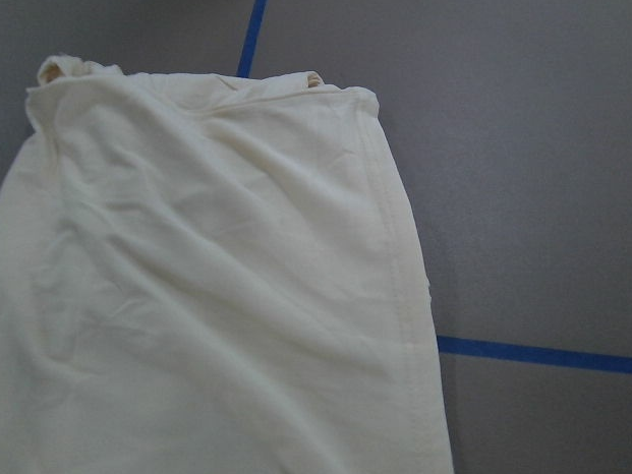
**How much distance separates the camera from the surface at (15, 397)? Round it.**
approximately 0.26 m

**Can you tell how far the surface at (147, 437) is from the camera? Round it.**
approximately 0.25 m

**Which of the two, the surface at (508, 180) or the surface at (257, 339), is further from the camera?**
the surface at (508, 180)

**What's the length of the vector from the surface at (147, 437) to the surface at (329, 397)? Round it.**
approximately 0.10 m

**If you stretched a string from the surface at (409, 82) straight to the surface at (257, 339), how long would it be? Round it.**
approximately 0.23 m

